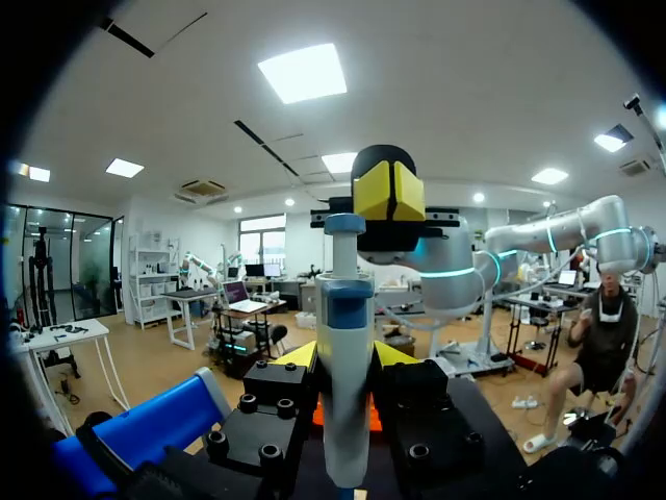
Weighing the spot at (194, 258) against the spot at (300, 207) for camera distance, the nearer is the spot at (194, 258).
Between the spot at (291, 214) and the spot at (479, 131), the one lying at greater depth is the spot at (291, 214).
As the crow flies, the spot at (291, 214) to the spot at (234, 334) is 4.00 m.
The spot at (216, 199) sits 4.08 m from the camera.
From the lens, the spot at (234, 334) is about 2.35 m away.
Looking through the camera, the spot at (378, 99) is about 1.64 m away.
